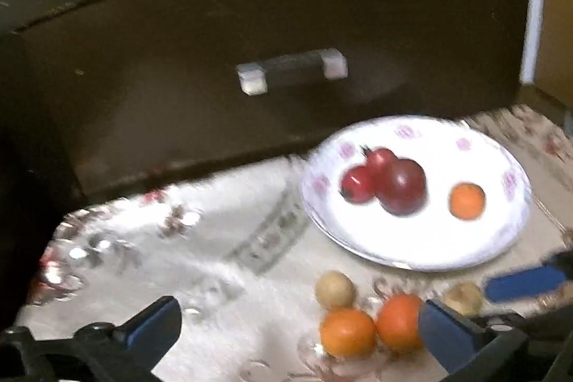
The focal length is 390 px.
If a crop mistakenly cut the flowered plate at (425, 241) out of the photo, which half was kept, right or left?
left
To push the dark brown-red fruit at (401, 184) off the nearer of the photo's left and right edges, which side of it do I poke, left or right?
left
